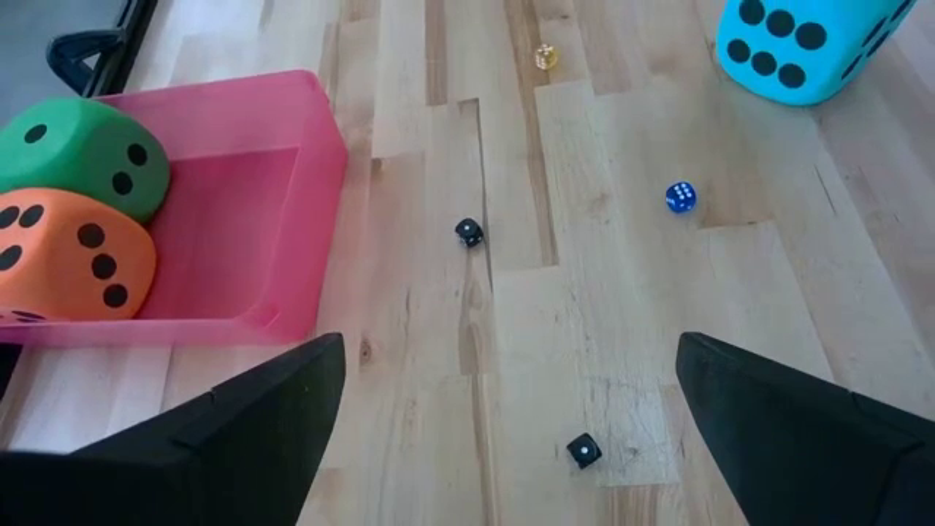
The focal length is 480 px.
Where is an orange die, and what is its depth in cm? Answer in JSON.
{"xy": [76, 249], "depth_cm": 29.7}
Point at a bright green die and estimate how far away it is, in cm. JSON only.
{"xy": [76, 148], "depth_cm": 32.2}
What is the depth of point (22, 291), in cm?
27.6
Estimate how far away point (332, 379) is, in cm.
9.8
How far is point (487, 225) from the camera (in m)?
0.323
